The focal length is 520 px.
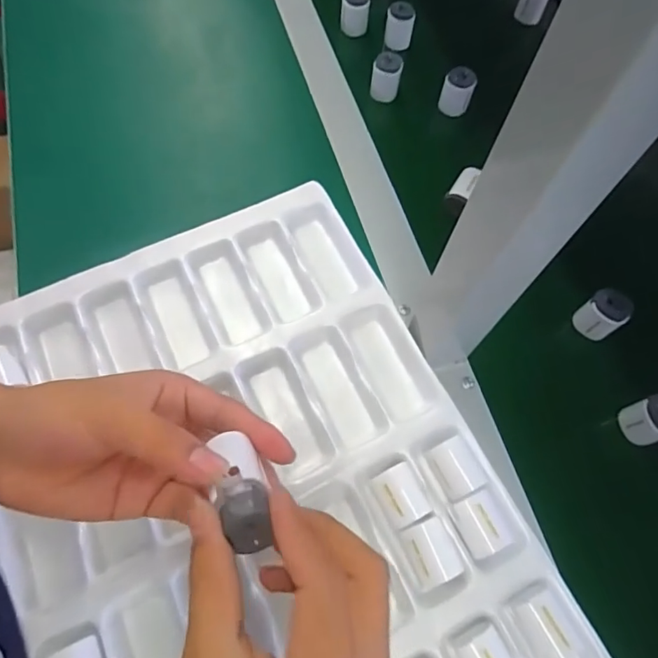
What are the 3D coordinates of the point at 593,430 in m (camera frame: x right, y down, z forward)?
(0.257, 0.098, 0.509)

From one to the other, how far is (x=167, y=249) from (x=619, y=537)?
1.551 feet

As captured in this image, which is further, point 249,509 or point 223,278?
point 223,278

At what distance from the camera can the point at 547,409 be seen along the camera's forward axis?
534mm

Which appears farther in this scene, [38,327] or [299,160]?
[299,160]

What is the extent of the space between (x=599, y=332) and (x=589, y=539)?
20.0 centimetres

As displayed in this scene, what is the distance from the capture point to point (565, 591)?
0.34m

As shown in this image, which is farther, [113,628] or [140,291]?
[140,291]

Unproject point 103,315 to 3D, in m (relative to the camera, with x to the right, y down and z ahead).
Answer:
(-0.183, -0.012, 0.418)

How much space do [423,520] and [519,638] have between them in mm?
88

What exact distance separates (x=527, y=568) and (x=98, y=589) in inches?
10.80

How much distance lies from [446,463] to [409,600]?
0.289ft

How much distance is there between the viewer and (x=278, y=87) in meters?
0.53

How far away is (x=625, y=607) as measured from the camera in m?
0.45

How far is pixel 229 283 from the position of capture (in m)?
0.44

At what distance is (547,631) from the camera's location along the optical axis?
1.052 feet

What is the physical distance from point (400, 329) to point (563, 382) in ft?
0.73

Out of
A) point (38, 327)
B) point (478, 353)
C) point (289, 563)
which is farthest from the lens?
point (478, 353)

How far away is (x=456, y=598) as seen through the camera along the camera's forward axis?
1.107 ft

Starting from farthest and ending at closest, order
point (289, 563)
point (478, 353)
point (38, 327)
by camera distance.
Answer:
point (478, 353) > point (38, 327) > point (289, 563)

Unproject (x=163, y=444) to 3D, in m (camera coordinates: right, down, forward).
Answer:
(-0.080, 0.055, 0.253)

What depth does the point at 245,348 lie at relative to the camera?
1.297 feet

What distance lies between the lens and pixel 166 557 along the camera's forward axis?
1.120 feet
